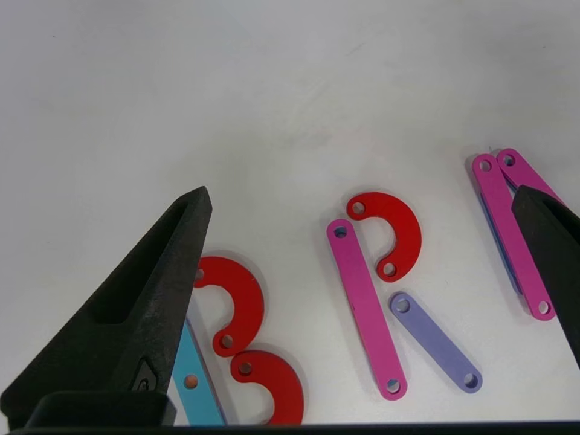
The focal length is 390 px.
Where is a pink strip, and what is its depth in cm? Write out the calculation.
Pixel: (342, 237)
Opposite edges: (336, 220), (396, 399)
Span in pixels = sqrt((396 - 336)^2 + (399 - 220)^2) = 189 px
Actual span: about 13.1 cm
Depth = focal length * actual span / span in pixels = 390 * 13.1 / 189 = 27.0 cm
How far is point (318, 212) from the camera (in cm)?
29.3
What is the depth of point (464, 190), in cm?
30.3
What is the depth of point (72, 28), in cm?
30.8
